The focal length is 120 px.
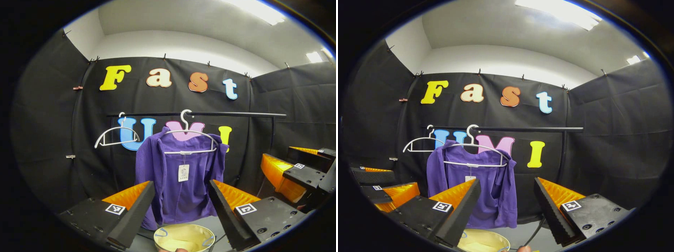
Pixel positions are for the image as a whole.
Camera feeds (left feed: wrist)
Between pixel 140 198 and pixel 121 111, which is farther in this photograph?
pixel 121 111

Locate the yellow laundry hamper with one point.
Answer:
[183, 238]

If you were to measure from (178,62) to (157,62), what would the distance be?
0.216 meters

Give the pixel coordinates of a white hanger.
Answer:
(186, 130)

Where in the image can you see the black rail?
(239,113)

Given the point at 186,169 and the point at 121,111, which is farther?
the point at 121,111

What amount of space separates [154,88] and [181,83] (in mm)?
251

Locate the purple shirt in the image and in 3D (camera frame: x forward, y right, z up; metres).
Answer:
(182, 179), at (0.486, 0.060, -0.287)

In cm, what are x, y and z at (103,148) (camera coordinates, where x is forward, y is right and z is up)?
(91.7, -58.9, -22.7)

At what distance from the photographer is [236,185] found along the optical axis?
1.024 m

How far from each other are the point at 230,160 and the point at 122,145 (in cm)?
105.2

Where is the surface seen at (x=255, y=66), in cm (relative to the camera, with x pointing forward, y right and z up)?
(127.9, 143.2, 116.8)

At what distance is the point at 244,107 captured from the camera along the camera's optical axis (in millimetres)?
1022

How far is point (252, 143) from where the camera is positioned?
3.179 ft

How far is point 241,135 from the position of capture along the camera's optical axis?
101.3 cm

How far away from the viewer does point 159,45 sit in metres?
1.266

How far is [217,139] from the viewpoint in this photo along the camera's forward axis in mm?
476

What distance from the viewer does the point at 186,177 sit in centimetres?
49.2

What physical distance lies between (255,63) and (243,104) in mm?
1219

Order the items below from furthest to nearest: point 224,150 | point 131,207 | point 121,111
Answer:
point 121,111
point 224,150
point 131,207

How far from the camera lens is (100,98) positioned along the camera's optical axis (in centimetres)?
91.0
